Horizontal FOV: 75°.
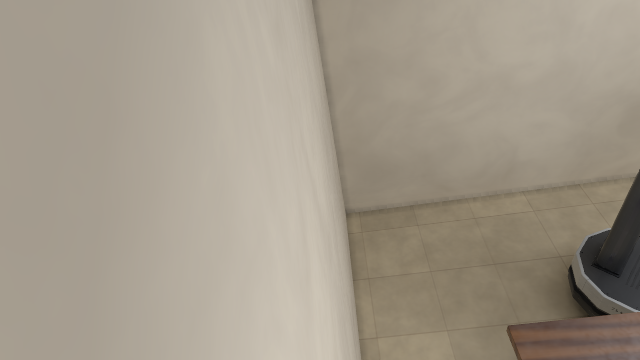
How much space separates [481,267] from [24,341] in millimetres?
2787

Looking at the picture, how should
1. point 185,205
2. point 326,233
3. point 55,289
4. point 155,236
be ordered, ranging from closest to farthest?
point 55,289, point 155,236, point 185,205, point 326,233

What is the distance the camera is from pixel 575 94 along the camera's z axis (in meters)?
2.512

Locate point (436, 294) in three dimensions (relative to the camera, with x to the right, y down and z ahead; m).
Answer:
(0.707, 0.695, 2.521)

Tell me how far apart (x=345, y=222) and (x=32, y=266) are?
271.6 cm

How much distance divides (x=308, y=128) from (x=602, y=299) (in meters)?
2.005

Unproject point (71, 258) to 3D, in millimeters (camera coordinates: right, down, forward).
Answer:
(-70, 22, 117)

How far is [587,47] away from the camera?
7.596 feet

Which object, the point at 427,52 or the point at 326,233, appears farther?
the point at 427,52

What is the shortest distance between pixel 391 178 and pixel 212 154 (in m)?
2.724

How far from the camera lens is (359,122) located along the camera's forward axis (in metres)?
2.597

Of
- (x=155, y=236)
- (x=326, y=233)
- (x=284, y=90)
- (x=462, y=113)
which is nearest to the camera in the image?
(x=155, y=236)

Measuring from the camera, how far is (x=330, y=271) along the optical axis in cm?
100.8

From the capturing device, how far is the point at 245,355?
262 millimetres

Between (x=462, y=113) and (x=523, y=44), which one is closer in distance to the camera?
(x=523, y=44)

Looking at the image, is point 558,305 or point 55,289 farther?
point 558,305

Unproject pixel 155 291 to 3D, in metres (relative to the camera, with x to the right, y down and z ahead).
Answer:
(-0.064, 0.043, 0.161)

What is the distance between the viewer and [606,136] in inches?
107.44

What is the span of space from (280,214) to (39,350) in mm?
347

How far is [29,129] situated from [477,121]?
9.032 ft

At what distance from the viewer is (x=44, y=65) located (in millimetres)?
116

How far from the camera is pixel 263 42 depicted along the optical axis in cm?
48.6

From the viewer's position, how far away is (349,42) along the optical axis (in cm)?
225.4
